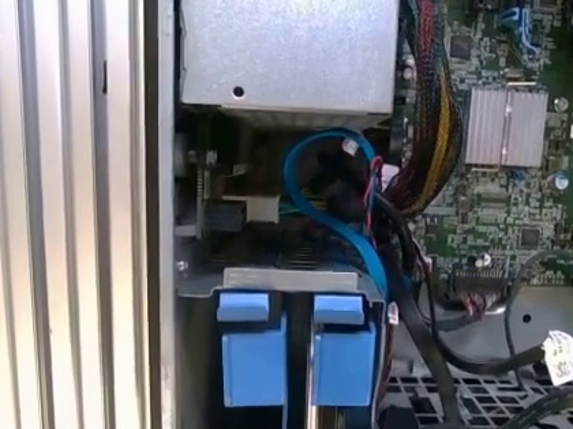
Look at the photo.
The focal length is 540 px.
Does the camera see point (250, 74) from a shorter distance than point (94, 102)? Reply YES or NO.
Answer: YES.
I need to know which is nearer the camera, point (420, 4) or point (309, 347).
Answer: Point (309, 347) is in front.
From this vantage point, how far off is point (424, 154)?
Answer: Its depth is about 9.1 inches.
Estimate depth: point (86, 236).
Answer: 13.4 inches from the camera.
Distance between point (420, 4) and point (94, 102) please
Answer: It's about 7.9 inches.
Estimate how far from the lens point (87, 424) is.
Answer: That's 13.9 inches.
